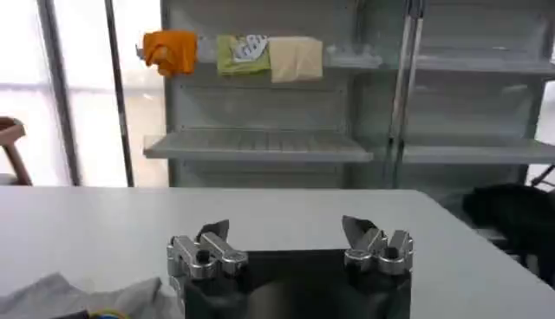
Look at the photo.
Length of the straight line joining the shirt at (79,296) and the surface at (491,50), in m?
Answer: 1.727 m
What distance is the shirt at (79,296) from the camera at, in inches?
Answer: 11.7 in
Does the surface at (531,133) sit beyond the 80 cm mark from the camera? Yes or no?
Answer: Yes
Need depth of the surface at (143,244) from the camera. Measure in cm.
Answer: 39.3 cm
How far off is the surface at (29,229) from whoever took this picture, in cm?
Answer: 41.8 cm
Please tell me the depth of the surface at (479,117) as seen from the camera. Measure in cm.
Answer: 147.3 cm
